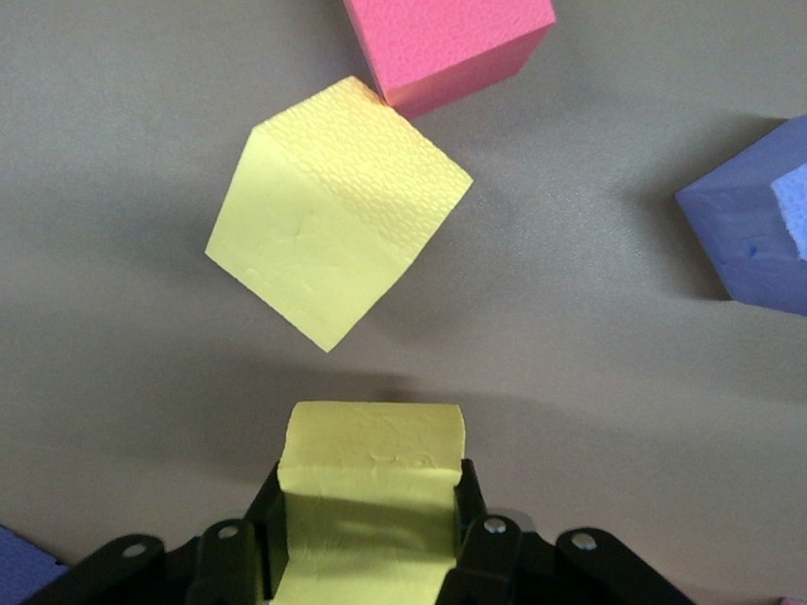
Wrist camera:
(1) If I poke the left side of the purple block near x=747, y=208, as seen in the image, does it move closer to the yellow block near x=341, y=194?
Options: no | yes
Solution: no
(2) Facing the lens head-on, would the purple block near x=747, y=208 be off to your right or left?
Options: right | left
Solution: left
